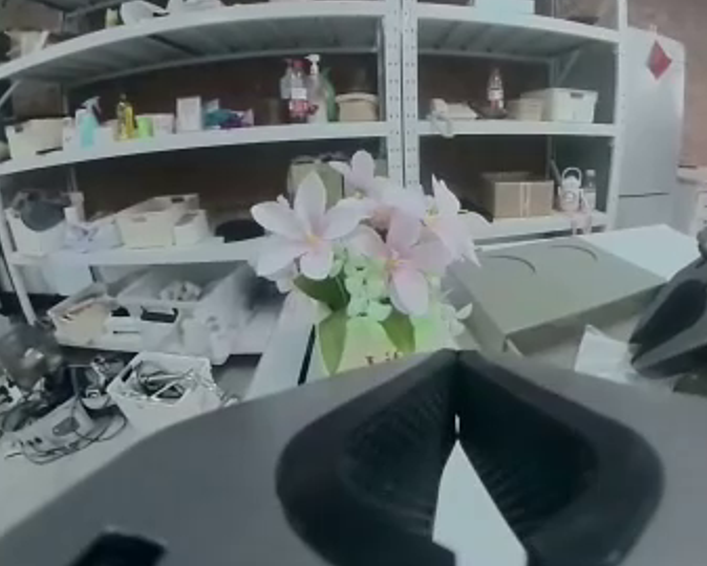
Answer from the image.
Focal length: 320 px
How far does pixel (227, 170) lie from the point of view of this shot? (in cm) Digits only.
169.0
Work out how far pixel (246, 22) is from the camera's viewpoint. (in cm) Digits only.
88.1
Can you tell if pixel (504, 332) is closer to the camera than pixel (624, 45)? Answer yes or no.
Yes.
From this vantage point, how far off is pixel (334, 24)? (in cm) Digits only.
95.5
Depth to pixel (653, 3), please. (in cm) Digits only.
97.6
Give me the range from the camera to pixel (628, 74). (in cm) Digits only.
84.5
